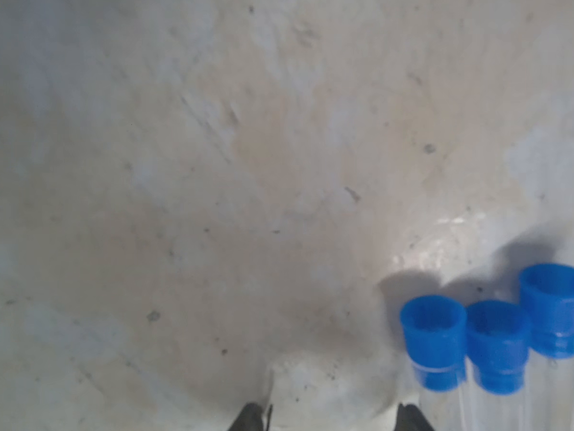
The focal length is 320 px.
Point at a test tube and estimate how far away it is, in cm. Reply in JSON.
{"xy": [498, 320], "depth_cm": 7.9}
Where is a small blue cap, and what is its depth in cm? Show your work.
Position in the image: (433, 316)
Endpoints: (433, 295), (433, 390)
Apparent size = 390 - 295 = 95 px
Real size ~ 2.3 cm
Distance from the camera = focal length * real size / apparent size = 320 * 2.3 / 95 = 7.7 cm
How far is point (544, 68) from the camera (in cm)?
6.7
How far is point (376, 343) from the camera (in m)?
0.087
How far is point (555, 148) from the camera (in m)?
0.073
